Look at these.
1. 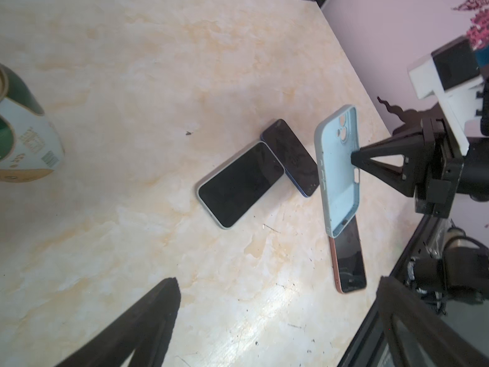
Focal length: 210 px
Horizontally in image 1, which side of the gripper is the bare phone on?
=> right
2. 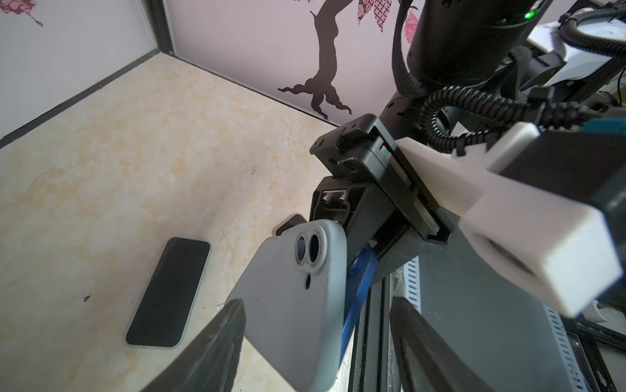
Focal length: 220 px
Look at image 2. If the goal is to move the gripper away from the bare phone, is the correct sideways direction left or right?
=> right
